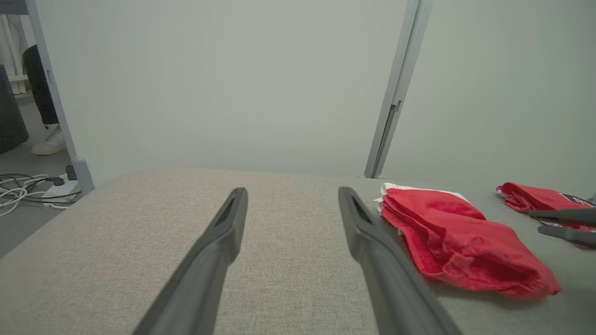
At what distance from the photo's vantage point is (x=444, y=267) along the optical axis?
21.4 cm

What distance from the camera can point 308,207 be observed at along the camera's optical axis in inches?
14.03

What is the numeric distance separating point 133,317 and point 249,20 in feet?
2.111

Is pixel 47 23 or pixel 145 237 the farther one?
pixel 47 23

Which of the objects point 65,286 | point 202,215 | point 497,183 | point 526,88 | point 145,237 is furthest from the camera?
point 497,183

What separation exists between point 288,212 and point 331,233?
0.070 m

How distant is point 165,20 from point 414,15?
0.665 meters

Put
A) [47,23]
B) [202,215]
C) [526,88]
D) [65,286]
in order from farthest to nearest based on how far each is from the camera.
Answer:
[526,88], [47,23], [202,215], [65,286]

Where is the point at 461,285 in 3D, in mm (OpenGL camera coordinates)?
(158, -118, -216)

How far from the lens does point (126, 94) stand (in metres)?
0.647

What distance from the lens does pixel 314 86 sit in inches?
26.54

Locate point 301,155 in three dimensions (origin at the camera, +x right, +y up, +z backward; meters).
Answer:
(0.013, 0.025, -0.766)

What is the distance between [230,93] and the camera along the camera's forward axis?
26.26 inches

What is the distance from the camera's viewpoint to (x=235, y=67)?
637 millimetres

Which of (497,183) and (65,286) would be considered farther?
(497,183)

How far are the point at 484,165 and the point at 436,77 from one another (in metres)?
0.399

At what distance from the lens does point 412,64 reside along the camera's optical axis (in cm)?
67.2

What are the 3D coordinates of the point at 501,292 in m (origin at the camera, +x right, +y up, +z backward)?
(0.202, -0.129, -0.217)

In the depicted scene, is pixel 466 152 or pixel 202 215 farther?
pixel 466 152

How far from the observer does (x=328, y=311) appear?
21.0cm

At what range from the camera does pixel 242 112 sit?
694 mm

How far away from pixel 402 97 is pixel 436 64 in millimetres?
132

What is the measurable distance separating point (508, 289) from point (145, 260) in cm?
37.0
